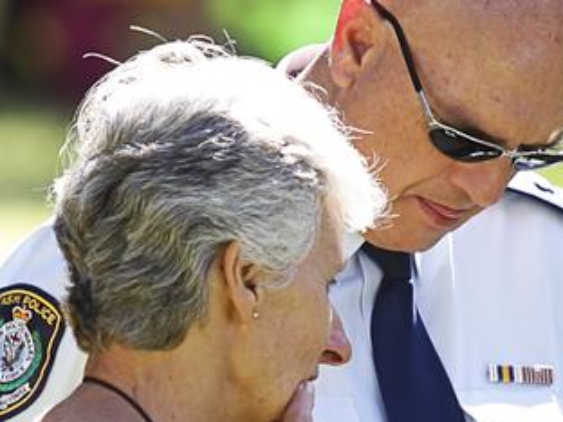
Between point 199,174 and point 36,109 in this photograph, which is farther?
point 36,109

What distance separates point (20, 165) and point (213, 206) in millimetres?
27889

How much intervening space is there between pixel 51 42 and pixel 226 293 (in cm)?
3388

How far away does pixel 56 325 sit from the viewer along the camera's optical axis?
604cm

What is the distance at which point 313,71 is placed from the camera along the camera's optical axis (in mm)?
6571

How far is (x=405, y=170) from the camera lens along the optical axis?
639 centimetres

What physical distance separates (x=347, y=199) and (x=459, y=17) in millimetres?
892

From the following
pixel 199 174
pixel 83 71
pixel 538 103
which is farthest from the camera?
pixel 83 71

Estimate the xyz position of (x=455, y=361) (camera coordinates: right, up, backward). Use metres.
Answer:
(0.23, -0.20, -6.63)

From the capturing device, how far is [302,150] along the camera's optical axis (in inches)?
211

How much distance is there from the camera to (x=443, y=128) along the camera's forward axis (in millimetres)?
6333

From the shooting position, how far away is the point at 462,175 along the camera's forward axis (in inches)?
251

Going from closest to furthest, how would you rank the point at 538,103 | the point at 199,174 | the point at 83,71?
the point at 199,174
the point at 538,103
the point at 83,71

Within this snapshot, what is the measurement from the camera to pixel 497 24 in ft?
20.6

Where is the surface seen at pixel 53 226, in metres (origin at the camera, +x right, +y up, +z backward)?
(-0.26, -0.02, -5.67)

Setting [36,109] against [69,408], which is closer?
[69,408]

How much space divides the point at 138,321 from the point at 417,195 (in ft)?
3.72

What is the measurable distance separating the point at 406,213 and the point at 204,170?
1.18m

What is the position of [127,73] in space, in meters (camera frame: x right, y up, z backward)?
(-0.17, 0.16, -5.69)

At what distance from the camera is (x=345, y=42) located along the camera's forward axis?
647cm

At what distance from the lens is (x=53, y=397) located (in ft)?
20.0

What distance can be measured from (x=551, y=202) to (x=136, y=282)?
163 cm

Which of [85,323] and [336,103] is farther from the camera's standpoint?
[336,103]
